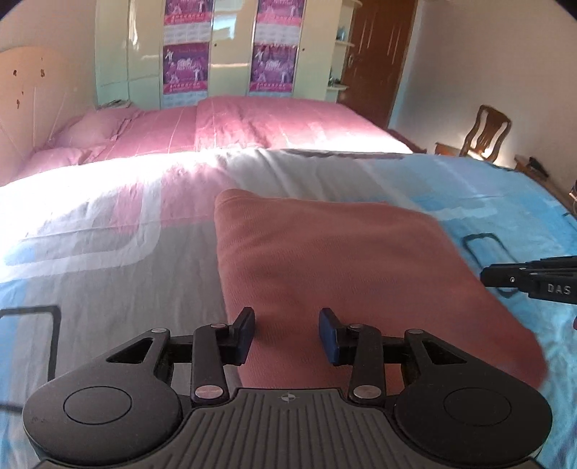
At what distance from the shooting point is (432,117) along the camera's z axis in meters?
2.483

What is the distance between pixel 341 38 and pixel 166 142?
217.2 cm

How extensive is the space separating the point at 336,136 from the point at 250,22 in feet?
4.837

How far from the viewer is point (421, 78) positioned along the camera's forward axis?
240.2 cm

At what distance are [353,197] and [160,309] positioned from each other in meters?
0.260

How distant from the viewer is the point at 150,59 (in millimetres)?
1526

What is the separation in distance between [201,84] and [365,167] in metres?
2.091

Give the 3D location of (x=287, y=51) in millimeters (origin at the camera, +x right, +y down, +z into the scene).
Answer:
(-11, -1709, 1847)

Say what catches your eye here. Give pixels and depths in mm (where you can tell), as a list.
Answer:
- pale wardrobe bearing purple posters [186,67]: 1693 mm
- folded pink garment [335,267]
- wooden chair [485,132]: 1921 mm
- pink bed [252,123]: 1132 mm
- patterned blue-and-white bedspread [108,260]: 234 mm

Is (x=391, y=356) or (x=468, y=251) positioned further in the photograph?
(x=468, y=251)

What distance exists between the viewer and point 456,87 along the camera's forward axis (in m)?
2.057

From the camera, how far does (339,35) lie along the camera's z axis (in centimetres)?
197.7

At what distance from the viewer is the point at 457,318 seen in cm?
17.0

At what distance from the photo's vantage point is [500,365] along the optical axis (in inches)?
5.45

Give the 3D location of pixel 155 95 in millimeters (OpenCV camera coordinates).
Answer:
(-1109, -1297, 1772)

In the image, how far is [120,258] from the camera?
0.235 meters

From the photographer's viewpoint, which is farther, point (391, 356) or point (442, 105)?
point (442, 105)

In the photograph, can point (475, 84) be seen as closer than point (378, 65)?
Yes
